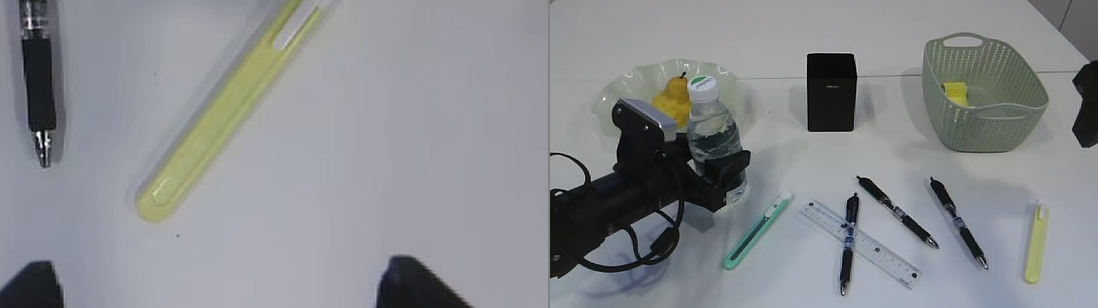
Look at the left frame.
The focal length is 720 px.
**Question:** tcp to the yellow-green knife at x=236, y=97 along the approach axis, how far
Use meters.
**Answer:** 0.186 m

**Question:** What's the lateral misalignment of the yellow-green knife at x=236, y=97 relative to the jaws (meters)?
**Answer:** 0.012 m to the right

